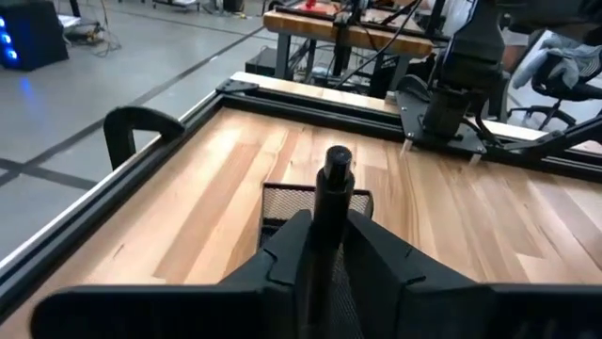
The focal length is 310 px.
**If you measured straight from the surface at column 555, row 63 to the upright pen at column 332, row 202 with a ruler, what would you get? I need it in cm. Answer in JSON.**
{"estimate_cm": 345.1}

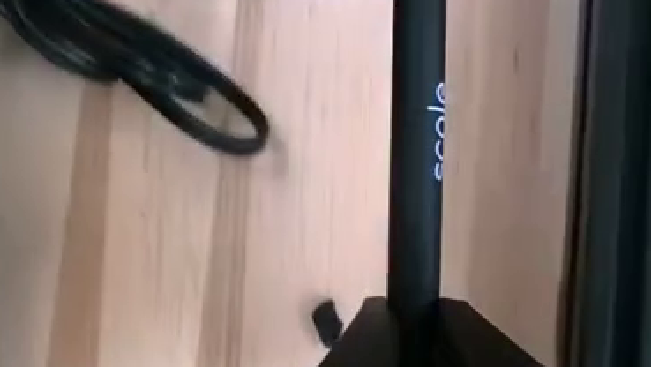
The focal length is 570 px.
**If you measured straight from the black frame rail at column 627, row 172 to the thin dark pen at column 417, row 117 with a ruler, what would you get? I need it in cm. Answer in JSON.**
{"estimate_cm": 6.7}

